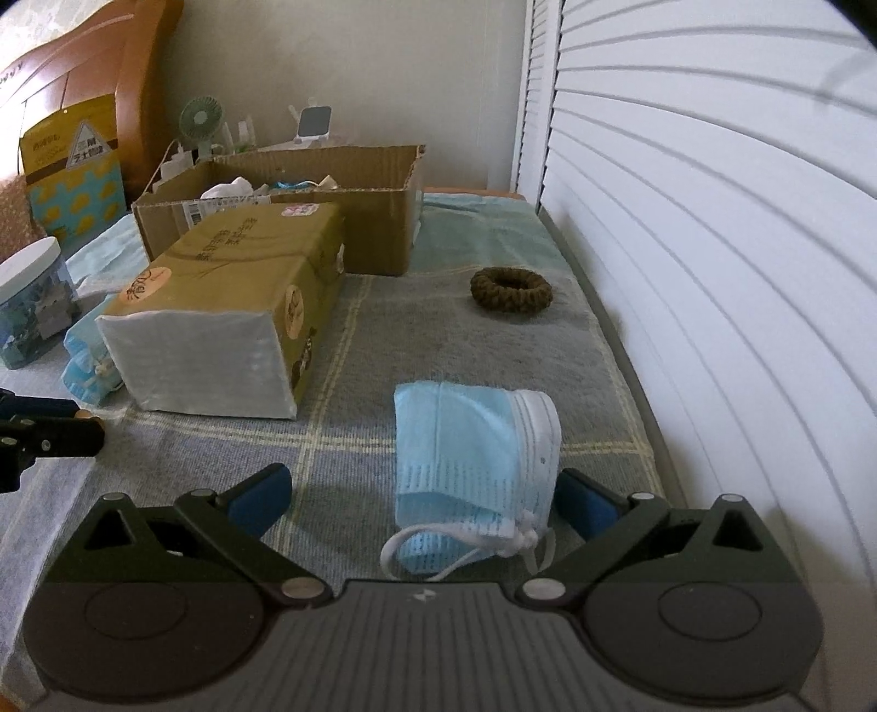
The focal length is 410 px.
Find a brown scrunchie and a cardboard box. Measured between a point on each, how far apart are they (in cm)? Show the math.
Brown scrunchie: pixel (513, 290), depth ≈ 21.8 cm
Cardboard box: pixel (379, 196), depth ≈ 23.4 cm
Difference in the image plane ≈ 10.0 cm
Depth difference = 23.4 − 21.8 = 1.6 cm
Distance = √(difference in the image plane² + depth difference²) = √(10.0² + 1.6²) = 10.1 cm
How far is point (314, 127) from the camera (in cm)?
65.3
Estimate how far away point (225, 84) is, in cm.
73.4
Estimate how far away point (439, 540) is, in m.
0.104
